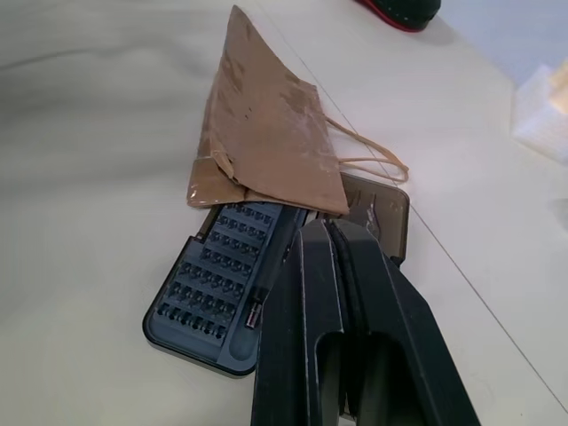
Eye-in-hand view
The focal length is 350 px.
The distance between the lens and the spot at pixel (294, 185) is 295 mm.
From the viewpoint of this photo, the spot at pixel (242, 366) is 222 mm away.
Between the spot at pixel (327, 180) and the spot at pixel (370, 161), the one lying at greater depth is the spot at pixel (370, 161).
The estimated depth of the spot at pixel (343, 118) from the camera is 426 mm.
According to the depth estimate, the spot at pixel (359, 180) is 352 mm from the camera.
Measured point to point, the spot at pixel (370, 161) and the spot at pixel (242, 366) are 262 mm apart.
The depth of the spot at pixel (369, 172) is 381 mm.
